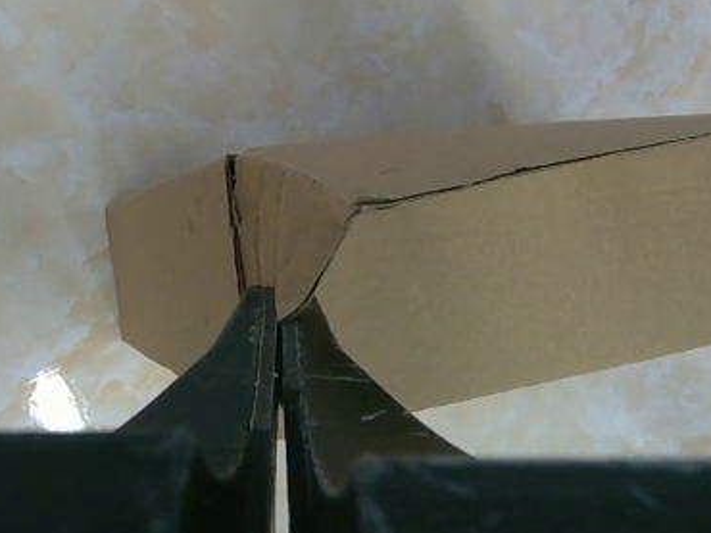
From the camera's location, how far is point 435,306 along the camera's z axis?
7.71 inches

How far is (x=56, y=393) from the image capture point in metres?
0.31

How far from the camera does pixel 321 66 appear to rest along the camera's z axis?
36.7 cm

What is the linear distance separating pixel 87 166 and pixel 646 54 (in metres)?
0.34

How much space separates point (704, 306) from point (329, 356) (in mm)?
164

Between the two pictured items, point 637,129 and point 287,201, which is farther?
point 637,129

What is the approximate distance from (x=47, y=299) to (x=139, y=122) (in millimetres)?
88

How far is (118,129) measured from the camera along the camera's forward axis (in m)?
0.32

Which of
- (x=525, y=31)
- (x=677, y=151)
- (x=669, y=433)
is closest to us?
(x=677, y=151)

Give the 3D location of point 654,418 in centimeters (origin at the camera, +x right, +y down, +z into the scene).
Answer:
(17.4, 8.8, 46.7)

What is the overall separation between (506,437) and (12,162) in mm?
287

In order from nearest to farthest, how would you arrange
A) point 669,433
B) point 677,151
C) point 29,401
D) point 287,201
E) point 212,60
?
point 287,201
point 677,151
point 29,401
point 212,60
point 669,433

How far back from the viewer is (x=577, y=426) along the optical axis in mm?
440

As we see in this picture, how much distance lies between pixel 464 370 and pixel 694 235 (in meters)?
0.08

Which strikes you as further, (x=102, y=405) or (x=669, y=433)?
(x=669, y=433)

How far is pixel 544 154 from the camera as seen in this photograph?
21.2cm

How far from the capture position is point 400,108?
387 mm

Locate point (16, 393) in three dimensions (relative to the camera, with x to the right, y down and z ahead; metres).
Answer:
(-0.143, 0.054, 0.307)

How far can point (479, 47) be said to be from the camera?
0.41 m

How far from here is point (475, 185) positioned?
0.19 metres

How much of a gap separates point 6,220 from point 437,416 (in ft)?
0.76

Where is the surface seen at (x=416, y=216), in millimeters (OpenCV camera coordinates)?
(15, -13, 189)

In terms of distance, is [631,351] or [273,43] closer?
[631,351]
